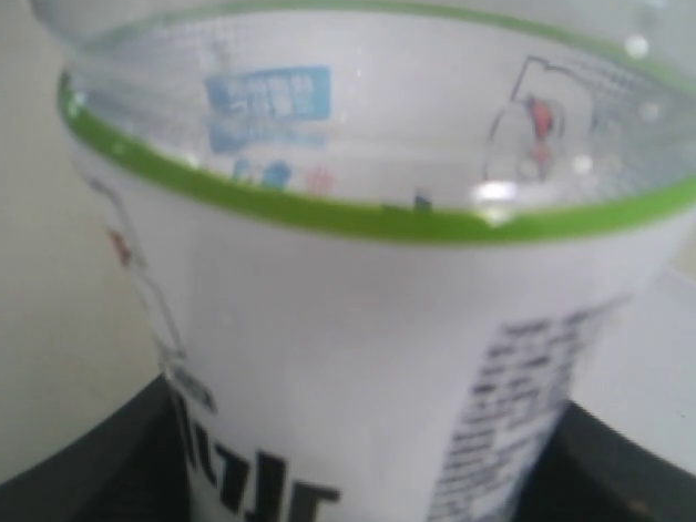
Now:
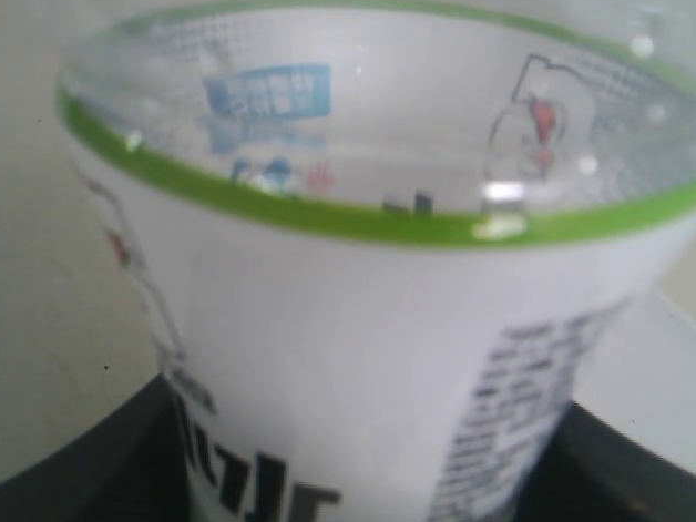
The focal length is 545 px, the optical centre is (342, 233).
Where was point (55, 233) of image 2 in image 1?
[88, 365]
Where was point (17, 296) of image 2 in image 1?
[60, 434]
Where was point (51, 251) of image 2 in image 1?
[86, 383]
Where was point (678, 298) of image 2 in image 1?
out of view
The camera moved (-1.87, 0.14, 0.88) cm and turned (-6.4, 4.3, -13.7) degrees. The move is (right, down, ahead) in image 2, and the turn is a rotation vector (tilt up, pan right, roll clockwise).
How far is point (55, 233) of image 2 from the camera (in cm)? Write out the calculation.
Same point in image 1: (88, 365)
Lens distortion: small
With the camera's turn undone = (88, 365) rotated by (6.4, -4.3, 13.7) degrees = (23, 237)
Shift in x = 23 - 55 = -32 px
Pixels from centre = 23 - 342 = -319 px
Depth = (focal length × move right - pixels from centre × move ahead) / shift = (545 × (-1.87) - (-319) × 0.88) / (-32) = (-1019.15 - (-280.72)) / (-32) = -738.43 / (-32) = 23.1 cm
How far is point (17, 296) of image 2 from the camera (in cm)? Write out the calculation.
Same point in image 1: (60, 434)
Lens distortion: small
With the camera's turn undone = (60, 434) rotated by (6.4, -4.3, 13.7) degrees = (-19, 298)
Shift in x = -19 - 17 = -36 px
Pixels from centre = -19 - 342 = -361 px
Depth = (focal length × move right - pixels from centre × move ahead) / shift = (545 × (-1.87) - (-361) × 0.88) / (-36) = (-1019.15 - (-317.68)) / (-36) = -701.47 / (-36) = 19.5 cm
